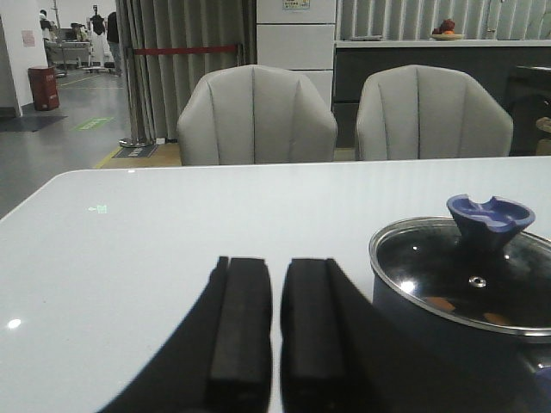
Input: What's the camera depth reading for the point at [432, 229]? Tell me briefly.
Output: 41.9 centimeters, roughly.
Input: Say which is nearer to the lens: the point at [70, 206] or the point at [244, 296]. Tell me briefly.
Output: The point at [244, 296] is closer.
Input: distance camera the point at [168, 224]
Tell me briefly.
Output: The camera is 62.4 centimeters from the point at [168, 224].
Input: Give me the depth of the point at [362, 193]. Tell me briefly.
Output: About 74.2 centimeters from the camera.
Input: In this picture, how far from the camera is the point at [242, 79]? Tell me briefly.
Output: 137.1 centimeters or so.
Input: How far does the point at [387, 267] lie from the point of view of this shot? Tell me briefly.
Output: Maybe 35.2 centimeters.
